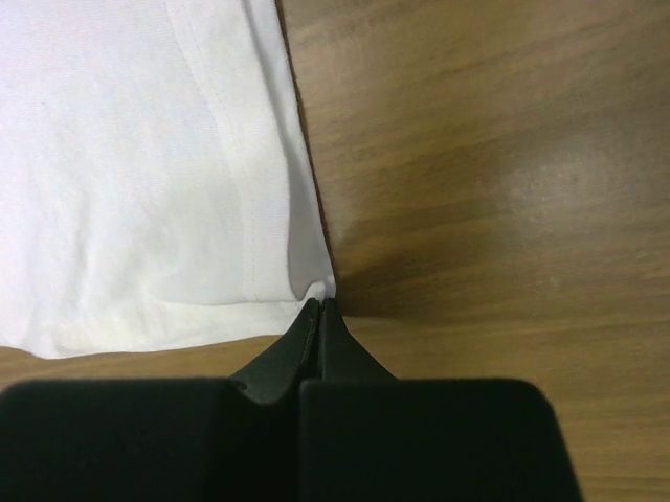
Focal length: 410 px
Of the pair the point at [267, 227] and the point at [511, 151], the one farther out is the point at [267, 227].
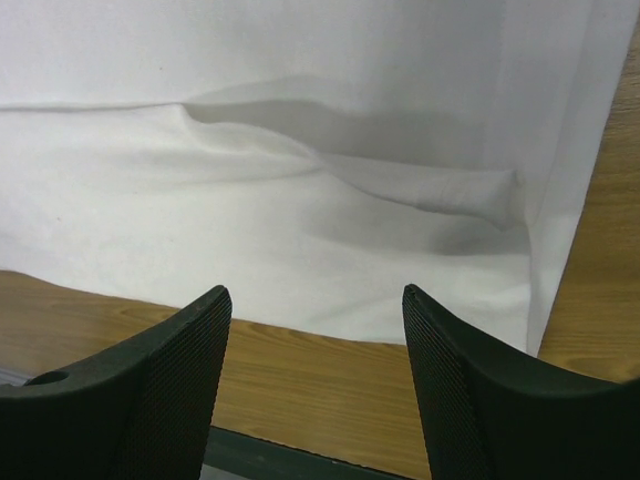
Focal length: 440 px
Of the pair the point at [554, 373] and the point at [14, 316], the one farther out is the point at [14, 316].
